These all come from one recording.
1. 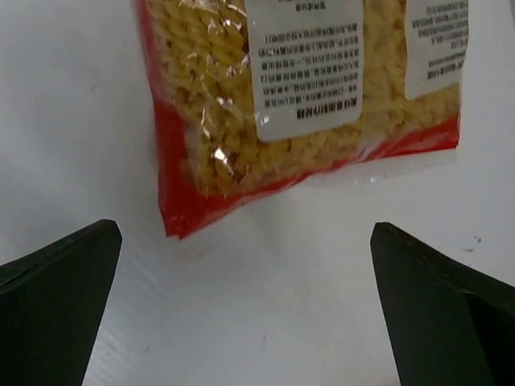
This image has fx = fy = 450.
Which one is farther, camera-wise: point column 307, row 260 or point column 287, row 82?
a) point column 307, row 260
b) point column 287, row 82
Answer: a
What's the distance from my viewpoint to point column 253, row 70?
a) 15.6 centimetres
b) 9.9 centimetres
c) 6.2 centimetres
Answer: a
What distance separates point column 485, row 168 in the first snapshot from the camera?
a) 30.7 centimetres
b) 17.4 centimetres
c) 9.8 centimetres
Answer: a
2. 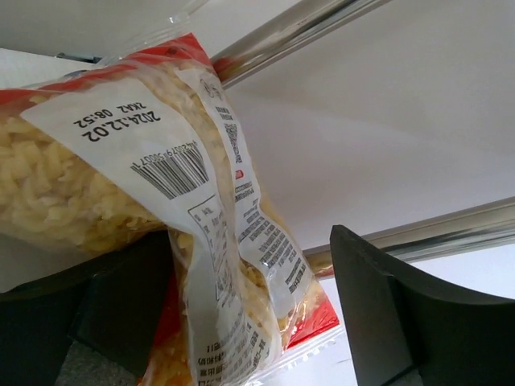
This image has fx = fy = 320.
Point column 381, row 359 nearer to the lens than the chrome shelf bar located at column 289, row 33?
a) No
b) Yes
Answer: b
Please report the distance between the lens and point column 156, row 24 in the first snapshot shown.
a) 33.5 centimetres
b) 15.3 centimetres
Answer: b
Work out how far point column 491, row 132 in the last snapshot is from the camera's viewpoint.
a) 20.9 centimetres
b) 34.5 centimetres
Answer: a
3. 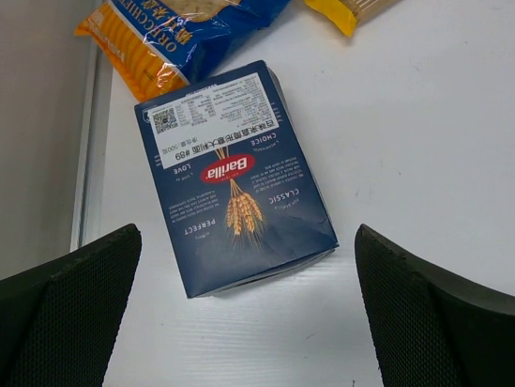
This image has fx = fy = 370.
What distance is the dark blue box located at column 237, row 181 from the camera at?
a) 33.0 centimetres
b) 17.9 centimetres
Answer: a
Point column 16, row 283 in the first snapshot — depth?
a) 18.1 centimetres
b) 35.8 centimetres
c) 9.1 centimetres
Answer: c
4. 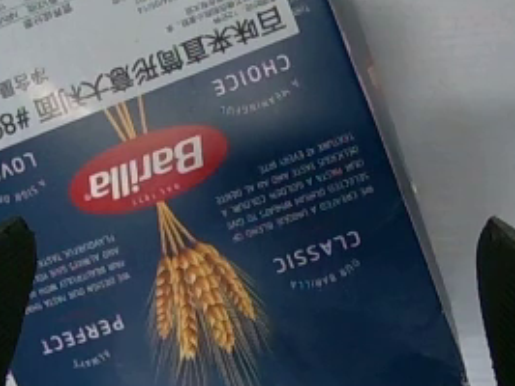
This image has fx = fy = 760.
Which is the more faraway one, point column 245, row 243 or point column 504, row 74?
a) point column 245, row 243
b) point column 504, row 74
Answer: b
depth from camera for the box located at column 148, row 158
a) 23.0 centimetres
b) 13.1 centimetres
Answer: a
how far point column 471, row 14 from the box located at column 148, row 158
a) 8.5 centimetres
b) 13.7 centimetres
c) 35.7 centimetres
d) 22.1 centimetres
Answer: b
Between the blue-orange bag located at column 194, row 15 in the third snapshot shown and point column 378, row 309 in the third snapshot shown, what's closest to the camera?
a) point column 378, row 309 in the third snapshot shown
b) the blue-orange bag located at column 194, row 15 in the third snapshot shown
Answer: a
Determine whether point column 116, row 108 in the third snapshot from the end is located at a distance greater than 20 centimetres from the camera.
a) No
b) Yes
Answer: a
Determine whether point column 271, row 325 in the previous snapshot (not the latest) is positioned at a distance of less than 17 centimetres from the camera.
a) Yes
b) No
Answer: b
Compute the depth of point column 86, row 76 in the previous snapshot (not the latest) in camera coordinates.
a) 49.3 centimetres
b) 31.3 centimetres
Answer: a
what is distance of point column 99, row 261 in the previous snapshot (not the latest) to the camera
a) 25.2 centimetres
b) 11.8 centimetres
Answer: b
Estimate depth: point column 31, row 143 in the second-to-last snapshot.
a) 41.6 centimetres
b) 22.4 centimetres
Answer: a
